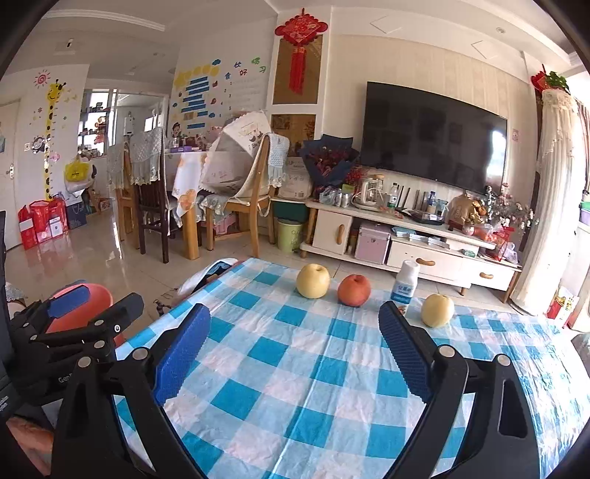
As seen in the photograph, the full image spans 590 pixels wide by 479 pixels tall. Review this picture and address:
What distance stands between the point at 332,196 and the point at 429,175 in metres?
0.78

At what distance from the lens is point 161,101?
3.54 meters

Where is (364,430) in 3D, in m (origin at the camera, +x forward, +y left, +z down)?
(0.223, -0.094, 0.256)

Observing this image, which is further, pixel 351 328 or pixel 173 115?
pixel 173 115

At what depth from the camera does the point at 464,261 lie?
1.28m

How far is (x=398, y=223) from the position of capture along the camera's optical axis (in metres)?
1.41

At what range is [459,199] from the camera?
1.42 m

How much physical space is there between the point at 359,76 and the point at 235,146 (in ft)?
3.77

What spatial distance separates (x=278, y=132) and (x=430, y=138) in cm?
125.8

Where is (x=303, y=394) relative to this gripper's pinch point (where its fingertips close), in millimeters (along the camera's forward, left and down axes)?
(153, -9, 187)

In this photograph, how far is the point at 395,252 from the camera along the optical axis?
1448 mm

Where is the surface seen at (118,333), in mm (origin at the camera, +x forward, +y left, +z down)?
(103, 114, 57)

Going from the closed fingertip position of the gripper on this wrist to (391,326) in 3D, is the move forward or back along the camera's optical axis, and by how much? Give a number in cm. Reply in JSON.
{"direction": "back", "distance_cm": 3.3}

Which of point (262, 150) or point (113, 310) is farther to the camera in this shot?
point (262, 150)

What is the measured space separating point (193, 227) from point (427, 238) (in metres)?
1.67

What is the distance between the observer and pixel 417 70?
1.21m

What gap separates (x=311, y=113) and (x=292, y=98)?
0.23m

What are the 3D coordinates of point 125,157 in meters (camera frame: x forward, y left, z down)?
(1.278, 1.307, -0.658)

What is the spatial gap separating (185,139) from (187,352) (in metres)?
2.35

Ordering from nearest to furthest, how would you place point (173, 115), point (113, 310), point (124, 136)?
point (113, 310)
point (173, 115)
point (124, 136)

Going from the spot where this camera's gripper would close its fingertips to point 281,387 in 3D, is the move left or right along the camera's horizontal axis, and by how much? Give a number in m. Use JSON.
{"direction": "left", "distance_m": 0.024}

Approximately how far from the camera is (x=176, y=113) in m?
2.18

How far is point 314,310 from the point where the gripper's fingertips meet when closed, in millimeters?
374

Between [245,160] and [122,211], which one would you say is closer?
[245,160]

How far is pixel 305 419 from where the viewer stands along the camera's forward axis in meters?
0.24

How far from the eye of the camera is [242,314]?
44.6 cm

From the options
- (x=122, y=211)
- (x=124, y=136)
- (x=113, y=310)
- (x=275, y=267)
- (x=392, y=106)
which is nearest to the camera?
(x=113, y=310)
